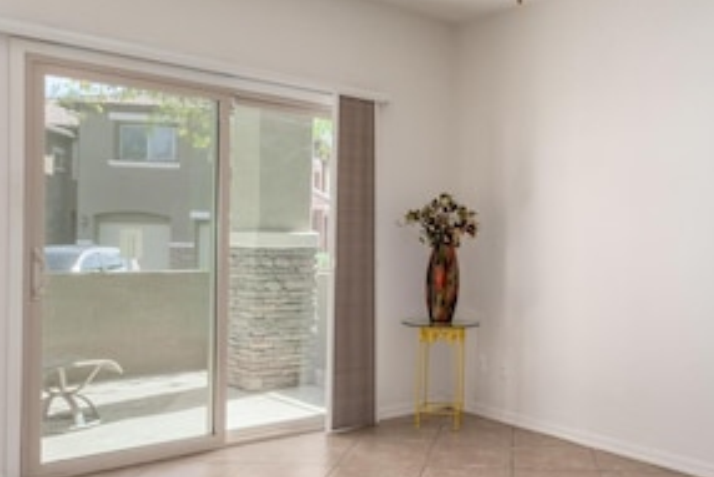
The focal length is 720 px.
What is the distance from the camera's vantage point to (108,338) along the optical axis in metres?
4.06

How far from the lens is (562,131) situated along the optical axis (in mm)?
4324

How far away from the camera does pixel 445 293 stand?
4.63 m

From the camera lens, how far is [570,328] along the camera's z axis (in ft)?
14.0

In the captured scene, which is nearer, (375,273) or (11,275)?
(11,275)

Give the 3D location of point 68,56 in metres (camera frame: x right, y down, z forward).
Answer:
(-1.32, -0.88, 3.85)

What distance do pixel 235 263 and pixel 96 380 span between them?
3.07 ft

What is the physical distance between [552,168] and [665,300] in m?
1.15

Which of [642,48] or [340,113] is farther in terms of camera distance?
[340,113]

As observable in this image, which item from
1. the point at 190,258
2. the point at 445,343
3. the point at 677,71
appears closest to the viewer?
the point at 677,71

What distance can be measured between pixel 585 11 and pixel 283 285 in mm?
2517

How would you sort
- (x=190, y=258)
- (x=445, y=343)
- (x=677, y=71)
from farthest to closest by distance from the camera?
(x=445, y=343) → (x=190, y=258) → (x=677, y=71)

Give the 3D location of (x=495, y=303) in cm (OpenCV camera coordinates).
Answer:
(97, 45, 482)

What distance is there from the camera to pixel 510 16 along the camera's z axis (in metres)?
4.73

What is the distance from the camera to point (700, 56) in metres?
3.52

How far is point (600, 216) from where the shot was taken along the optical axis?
13.3 ft

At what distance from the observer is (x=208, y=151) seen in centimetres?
432

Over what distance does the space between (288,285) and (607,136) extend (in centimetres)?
218

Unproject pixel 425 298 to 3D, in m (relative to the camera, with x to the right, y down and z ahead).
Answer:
(0.50, 0.41, 4.94)

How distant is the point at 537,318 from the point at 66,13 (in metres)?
3.05

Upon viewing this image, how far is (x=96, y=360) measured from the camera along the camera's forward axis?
4032 millimetres

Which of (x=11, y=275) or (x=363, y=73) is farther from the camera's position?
(x=363, y=73)

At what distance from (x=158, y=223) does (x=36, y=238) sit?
564 millimetres
